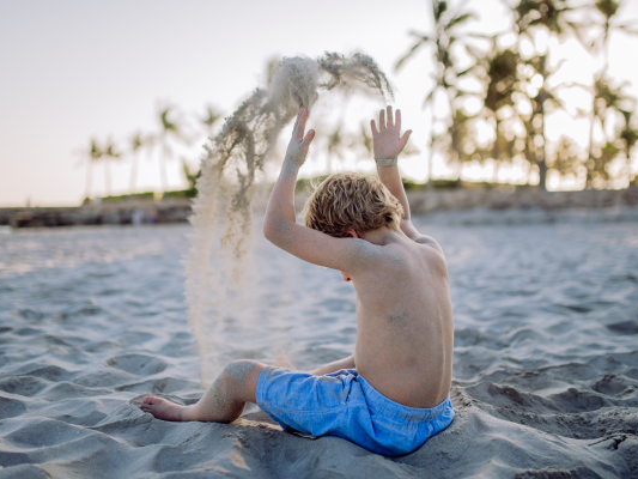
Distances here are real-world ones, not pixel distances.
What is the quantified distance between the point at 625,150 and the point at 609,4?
16744mm

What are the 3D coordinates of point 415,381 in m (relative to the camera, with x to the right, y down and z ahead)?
(0.38, 0.55, 1.74)

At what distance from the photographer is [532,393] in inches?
95.1

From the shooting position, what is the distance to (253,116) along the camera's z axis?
8.56 ft

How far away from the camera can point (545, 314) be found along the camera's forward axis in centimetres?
398

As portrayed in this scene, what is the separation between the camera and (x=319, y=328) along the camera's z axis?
3.75 m

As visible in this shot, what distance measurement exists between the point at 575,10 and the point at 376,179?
26.4 m

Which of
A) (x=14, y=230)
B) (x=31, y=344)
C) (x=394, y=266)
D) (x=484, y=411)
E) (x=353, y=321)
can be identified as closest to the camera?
(x=394, y=266)

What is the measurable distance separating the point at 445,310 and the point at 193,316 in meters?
1.54

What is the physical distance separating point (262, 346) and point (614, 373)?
2270mm

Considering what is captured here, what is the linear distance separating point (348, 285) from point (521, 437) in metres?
3.96

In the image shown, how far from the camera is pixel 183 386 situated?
260 cm

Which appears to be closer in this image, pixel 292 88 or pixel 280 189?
pixel 280 189

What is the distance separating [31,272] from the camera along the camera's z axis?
21.7 feet

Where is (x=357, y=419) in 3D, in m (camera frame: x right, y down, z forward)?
(0.15, 0.71, 1.76)

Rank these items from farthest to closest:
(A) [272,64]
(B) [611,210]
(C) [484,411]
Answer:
1. (B) [611,210]
2. (A) [272,64]
3. (C) [484,411]

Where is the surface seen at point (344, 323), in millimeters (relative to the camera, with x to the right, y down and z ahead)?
(218, 733, 3877)

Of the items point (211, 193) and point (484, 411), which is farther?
point (211, 193)

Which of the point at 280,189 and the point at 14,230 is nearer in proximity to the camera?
the point at 280,189

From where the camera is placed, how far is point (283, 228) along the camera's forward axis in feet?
6.00

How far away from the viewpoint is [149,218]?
26662 mm

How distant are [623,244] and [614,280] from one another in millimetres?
4519

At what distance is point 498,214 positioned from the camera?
61.2 feet
